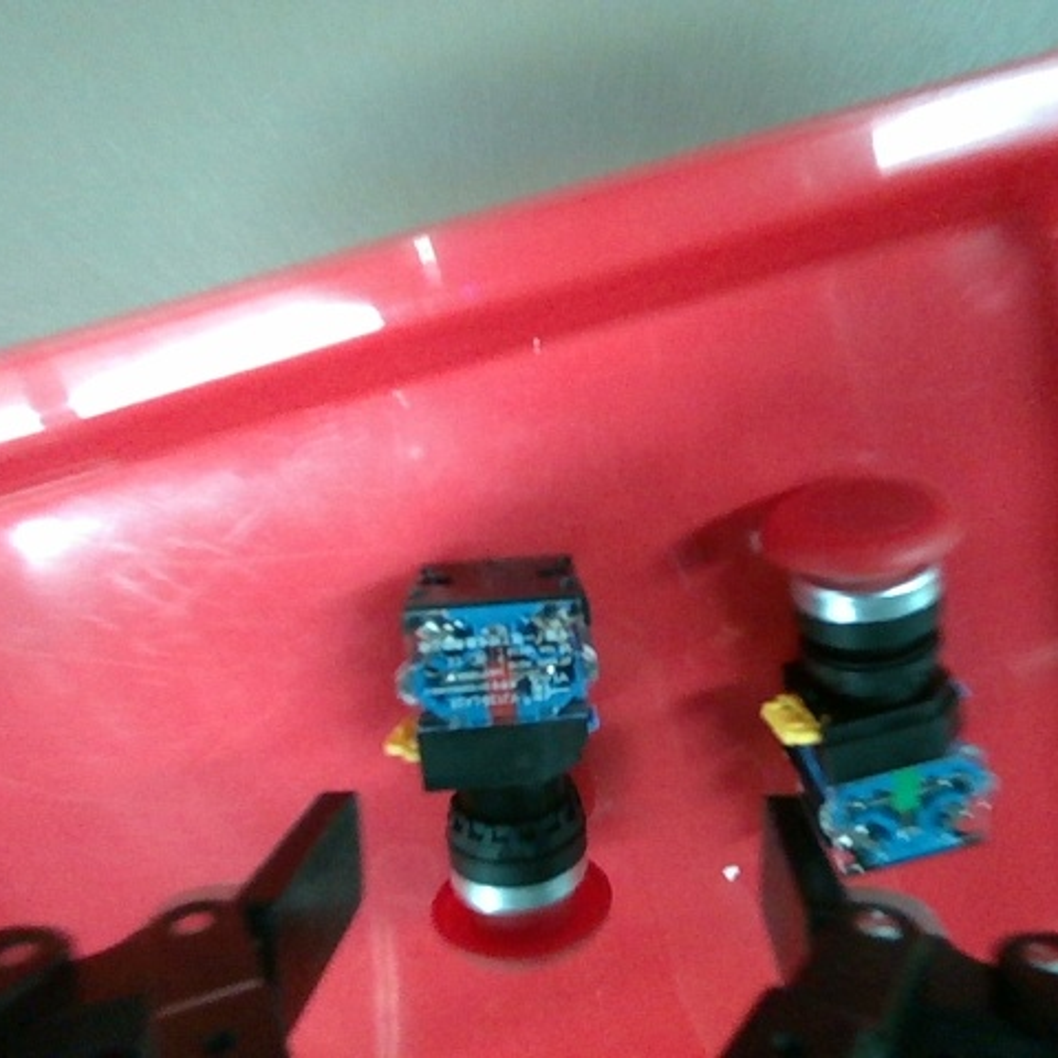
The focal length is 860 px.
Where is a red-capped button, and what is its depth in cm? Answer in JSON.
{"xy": [840, 530], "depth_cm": 16.3}
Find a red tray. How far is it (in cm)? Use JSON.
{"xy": [992, 287], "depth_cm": 17.5}
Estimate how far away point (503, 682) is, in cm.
15.6
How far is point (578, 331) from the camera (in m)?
0.17
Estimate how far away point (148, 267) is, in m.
0.16
